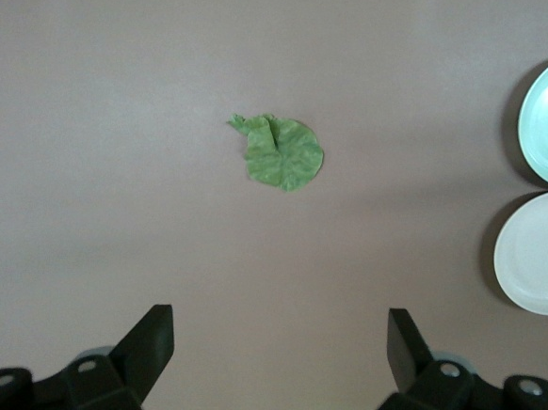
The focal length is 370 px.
[INFO] forward gap from the gripper tips along the tool axis to the wrinkly green lettuce leaf: 38.5 centimetres
[INFO] wrist cam up-down from the tool axis to the wrinkly green lettuce leaf: 7.6 centimetres up
